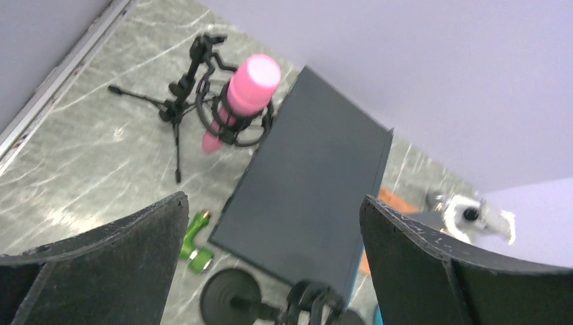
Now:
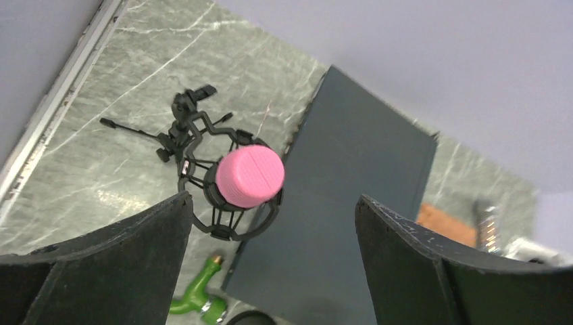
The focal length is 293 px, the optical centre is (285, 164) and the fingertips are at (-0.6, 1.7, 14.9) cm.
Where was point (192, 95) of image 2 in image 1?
[210, 39]
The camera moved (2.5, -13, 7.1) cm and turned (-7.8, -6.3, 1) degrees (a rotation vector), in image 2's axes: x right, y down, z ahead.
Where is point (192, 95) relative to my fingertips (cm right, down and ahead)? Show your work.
Match in image 1: (210, 39)
Lens distortion: small
Without the rotation = (210, 39) rotated by (7.8, 6.3, -1) degrees = (237, -7)
Shift in y = -7 - 95 = -102 px
Pixels from centre = -7 - 164 = -171 px
Depth = (focal length * move down - pixels from centre * move ahead) / shift = (293 * (-13) - (-171) * 7.1) / (-102) = (-3809 - (-1214.1)) / (-102) = -2594.9 / (-102) = 25.4 cm
Right of the camera = (x - centre x) * depth / focal length = (192 - 285) * 25.4 / 293 = -8.1 cm
Down from the camera = (y - centre y) * depth / focal length = (95 - 164) * 25.4 / 293 = -6.0 cm
Offset = (right, down, depth) - fingertips = (-8.1, -6.0, 25.4) - (-0.6, 1.7, 14.9) = (-7.5, -7.7, 10.5) cm
Between the fingers? no
